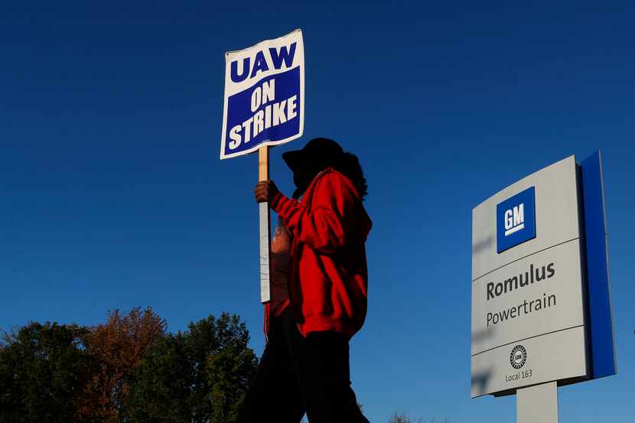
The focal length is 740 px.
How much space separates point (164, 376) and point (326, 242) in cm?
3615

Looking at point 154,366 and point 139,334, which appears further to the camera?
point 139,334

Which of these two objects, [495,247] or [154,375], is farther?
[154,375]

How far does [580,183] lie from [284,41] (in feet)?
28.8

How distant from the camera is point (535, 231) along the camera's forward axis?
39.3 ft

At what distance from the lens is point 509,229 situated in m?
12.8

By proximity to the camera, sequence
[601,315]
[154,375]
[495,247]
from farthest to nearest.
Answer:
1. [154,375]
2. [495,247]
3. [601,315]

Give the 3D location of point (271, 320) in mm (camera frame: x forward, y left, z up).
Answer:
(3398, 212, -500)

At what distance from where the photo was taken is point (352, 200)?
3.19 m

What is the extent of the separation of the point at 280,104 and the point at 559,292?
8.50m

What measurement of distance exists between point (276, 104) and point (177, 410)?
113 ft

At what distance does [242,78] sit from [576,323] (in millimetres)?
8151

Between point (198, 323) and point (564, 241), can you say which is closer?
point (564, 241)

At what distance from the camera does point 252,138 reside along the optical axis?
3861 millimetres

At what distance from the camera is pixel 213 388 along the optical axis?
121 feet

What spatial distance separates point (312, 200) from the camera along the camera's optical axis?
10.6 ft

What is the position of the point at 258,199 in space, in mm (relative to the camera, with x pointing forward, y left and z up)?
(3406, 268, 56)

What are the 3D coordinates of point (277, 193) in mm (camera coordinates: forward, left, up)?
(3377, 182, 83)

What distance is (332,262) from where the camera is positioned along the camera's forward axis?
10.2ft

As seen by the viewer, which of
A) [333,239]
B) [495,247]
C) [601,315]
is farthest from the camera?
[495,247]

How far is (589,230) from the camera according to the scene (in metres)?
11.0

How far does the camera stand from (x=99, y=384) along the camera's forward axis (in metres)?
41.7

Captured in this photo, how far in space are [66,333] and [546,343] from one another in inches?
1388
